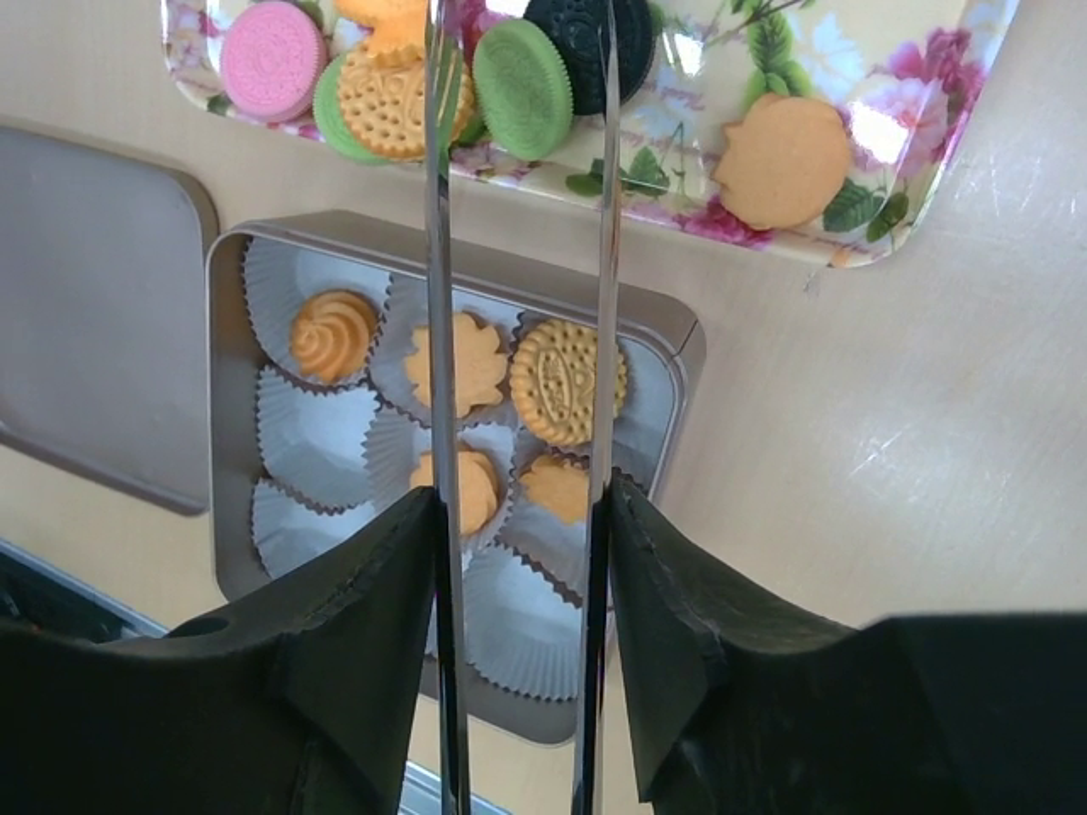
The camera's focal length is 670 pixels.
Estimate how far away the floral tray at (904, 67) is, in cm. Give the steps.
Real span ≈ 10.5 cm
Edges: (622, 133), (962, 133)
Span in the image = 962 - 622 = 340 px
Depth = focal length · real span / span in the image = 670 · 10.5 / 340 = 20.7 cm
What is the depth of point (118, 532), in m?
0.412
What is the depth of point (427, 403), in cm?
27.7
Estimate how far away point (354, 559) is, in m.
0.099
